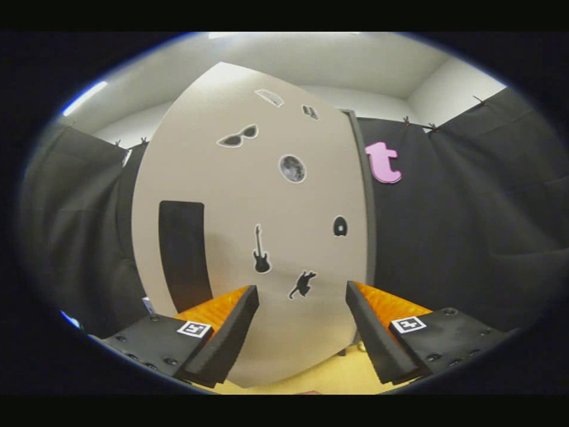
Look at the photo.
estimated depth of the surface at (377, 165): 92.2 cm.
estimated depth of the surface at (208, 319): 9.5 cm.
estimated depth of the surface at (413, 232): 83.3 cm.
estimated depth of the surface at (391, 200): 88.1 cm.
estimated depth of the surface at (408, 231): 83.9 cm.
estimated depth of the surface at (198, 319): 9.3 cm.
